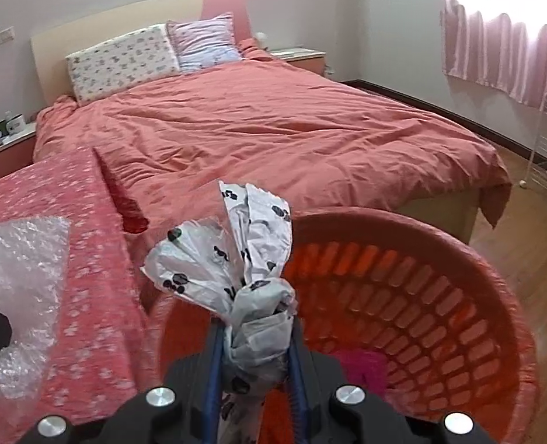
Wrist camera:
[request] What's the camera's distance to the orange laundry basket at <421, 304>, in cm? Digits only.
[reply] 31.9
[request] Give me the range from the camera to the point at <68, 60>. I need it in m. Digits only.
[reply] 1.790
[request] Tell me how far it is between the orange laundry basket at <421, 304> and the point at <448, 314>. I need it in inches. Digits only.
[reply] 1.3
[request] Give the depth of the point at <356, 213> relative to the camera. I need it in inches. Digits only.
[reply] 12.6
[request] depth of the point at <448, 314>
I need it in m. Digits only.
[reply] 0.291
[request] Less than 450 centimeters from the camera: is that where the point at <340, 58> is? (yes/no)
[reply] yes
